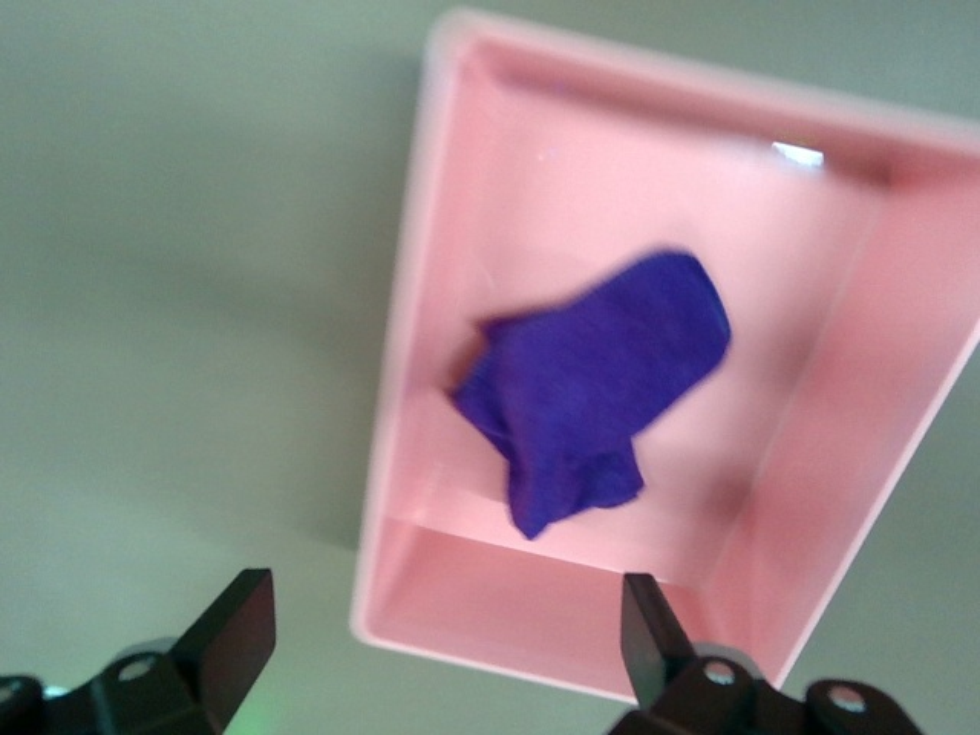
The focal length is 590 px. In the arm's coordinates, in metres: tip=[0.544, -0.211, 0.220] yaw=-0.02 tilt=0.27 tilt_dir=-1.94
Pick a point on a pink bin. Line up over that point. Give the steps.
Pink bin: at (573, 152)
Going straight down, the gripper lands at: (502, 351)
Offset right in the image ≈ 0.037 m
Offset up in the image ≈ 0.109 m
Image right, in the arm's axes = (cos(yaw), sin(yaw)) = (cos(-0.02), sin(-0.02)) = (1.000, -0.020)
Image up, in the arm's axes = (-sin(yaw), cos(yaw)) = (0.020, 1.000)
Move = offset right × image right + offset up × image up = 0.037 × (1.000, -0.020) + 0.109 × (0.020, 1.000) = (0.039, 0.108) m
New position = tip + move = (0.544, -0.211) + (0.039, 0.108) = (0.583, -0.103) m
Length of the move = √(0.039² + 0.108²) = 0.115 m
Lined up already (within 0.02 m)? 0.115 ≥ 0.02, so no
